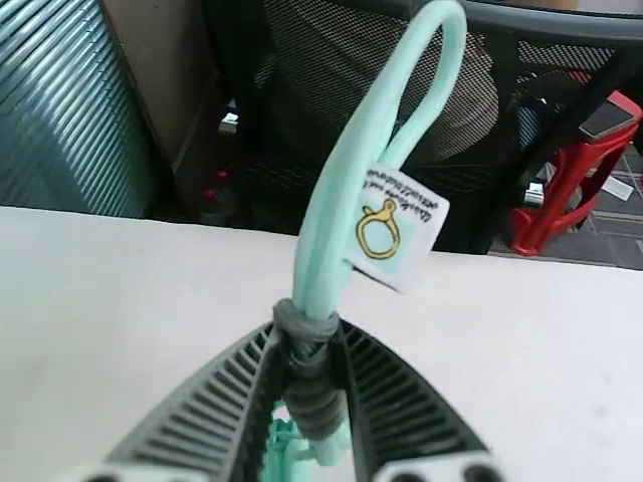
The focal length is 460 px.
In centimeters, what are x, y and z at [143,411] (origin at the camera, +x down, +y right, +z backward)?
(12.3, -11.9, -32.4)

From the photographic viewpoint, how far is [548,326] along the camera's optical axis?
0.384 meters

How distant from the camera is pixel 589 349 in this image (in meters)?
0.377

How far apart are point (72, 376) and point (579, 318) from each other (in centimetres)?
40.6

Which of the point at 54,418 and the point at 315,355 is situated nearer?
the point at 315,355

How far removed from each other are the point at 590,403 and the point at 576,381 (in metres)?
0.018

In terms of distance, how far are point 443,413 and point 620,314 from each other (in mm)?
391

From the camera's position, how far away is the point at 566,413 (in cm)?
34.7

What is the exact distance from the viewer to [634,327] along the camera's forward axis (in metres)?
0.392

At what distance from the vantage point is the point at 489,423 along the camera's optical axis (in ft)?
1.113

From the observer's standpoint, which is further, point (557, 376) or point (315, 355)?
point (557, 376)

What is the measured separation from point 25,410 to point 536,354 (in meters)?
0.383

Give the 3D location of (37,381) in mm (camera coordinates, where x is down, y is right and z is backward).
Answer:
(103, -196, -326)

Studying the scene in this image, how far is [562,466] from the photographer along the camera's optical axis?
0.328 m

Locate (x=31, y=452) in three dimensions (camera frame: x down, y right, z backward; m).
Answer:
(0.143, -0.186, -0.301)

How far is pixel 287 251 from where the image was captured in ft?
1.346

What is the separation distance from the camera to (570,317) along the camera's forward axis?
390mm

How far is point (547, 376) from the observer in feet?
1.186

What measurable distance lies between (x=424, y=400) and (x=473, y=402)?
0.285 meters

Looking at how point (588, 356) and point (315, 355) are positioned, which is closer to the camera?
point (315, 355)

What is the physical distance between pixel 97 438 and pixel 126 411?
0.023m
